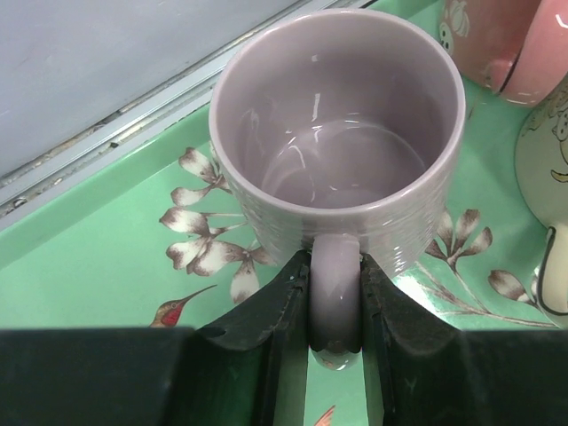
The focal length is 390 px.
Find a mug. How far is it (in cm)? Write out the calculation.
Position in the image: (338, 106)
Edge pixels: (289, 22), (412, 264)
Apparent span = √((412 − 289)² + (264 − 22)²) = 271 px
Real span ≈ 10.8 cm
Depth = focal length × real span / apparent span = 390 × 10.8 / 271 = 15.5 cm
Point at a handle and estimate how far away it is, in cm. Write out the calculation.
Position in the image: (335, 255)
Edge pixels: (335, 234), (335, 368)
Apparent span = 368 − 234 = 134 px
Real span ≈ 4.3 cm
Depth = focal length × real span / apparent span = 390 × 4.3 / 134 = 12.5 cm
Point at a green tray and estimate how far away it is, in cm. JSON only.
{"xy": [74, 270], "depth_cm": 22.4}
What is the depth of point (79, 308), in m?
0.220
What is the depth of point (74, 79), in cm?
23.8
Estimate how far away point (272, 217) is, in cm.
12.8
